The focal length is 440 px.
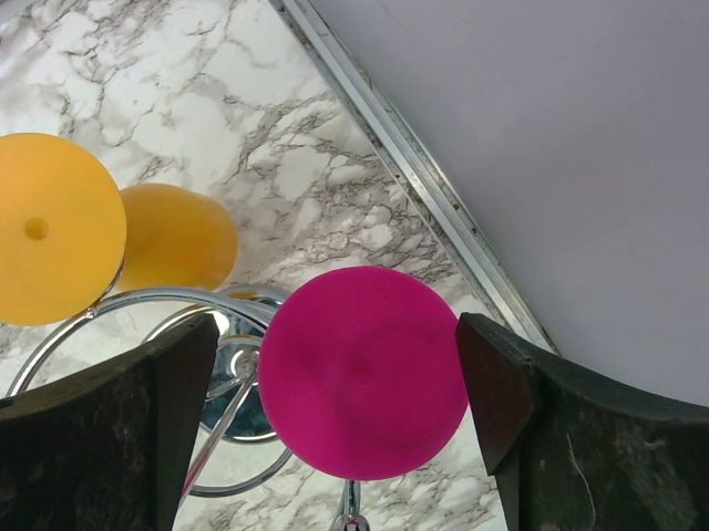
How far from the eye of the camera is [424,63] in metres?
0.345

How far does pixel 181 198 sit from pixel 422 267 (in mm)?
231

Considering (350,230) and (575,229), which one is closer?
(575,229)

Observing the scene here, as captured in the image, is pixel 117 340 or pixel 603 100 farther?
pixel 117 340

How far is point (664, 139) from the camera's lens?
198 millimetres

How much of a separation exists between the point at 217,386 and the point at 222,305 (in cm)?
24.7

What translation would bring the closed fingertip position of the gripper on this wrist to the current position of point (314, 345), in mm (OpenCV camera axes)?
(-8, 9, 5)

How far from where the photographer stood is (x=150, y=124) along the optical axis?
405 millimetres

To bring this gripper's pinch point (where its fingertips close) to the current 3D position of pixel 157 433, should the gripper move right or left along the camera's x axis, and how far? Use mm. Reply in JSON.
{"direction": "left", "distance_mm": 42}

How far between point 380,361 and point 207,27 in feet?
1.290

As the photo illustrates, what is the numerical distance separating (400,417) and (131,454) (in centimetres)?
8.9

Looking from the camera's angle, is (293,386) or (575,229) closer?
(293,386)

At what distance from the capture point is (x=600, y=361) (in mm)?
401

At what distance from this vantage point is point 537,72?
9.48 inches

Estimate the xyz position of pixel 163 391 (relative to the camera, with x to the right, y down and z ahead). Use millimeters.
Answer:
(-49, 31, 109)

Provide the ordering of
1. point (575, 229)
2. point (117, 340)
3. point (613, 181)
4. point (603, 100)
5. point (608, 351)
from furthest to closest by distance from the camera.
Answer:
point (117, 340) > point (608, 351) > point (575, 229) > point (613, 181) > point (603, 100)

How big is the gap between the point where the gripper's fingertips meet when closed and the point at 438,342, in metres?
0.037

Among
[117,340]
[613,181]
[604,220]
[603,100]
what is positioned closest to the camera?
[603,100]

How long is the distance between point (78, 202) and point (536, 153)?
0.265 meters

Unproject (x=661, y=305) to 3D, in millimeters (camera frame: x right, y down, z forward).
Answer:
(194, 24, 274)

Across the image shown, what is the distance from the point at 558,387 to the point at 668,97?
0.169 m

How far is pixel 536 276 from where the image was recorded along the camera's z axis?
411mm

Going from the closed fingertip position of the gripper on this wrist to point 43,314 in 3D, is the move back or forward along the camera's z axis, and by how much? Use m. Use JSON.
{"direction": "forward", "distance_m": 0.019}

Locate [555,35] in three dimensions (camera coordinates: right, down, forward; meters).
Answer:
(0.099, -0.115, 0.214)

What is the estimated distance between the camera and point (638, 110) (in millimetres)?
200

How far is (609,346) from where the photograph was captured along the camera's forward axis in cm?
36.9

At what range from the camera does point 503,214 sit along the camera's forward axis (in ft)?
1.290
